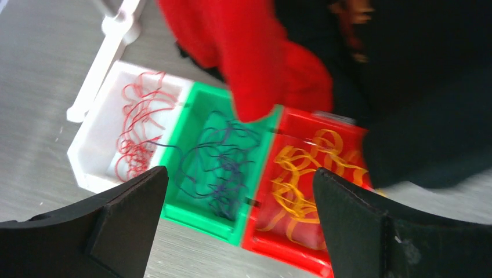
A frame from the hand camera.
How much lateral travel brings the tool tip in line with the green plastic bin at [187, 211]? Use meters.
I'd say 0.067 m to the left.

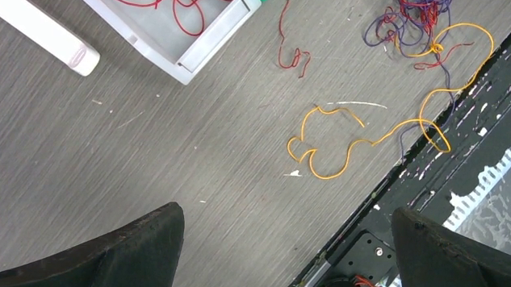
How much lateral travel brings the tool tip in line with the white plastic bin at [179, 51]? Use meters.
I'd say 0.124 m to the left.

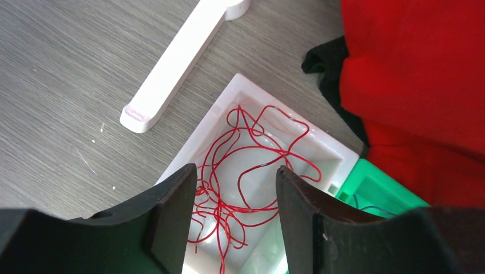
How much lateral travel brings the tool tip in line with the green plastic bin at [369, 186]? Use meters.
I'd say 0.118 m to the right.

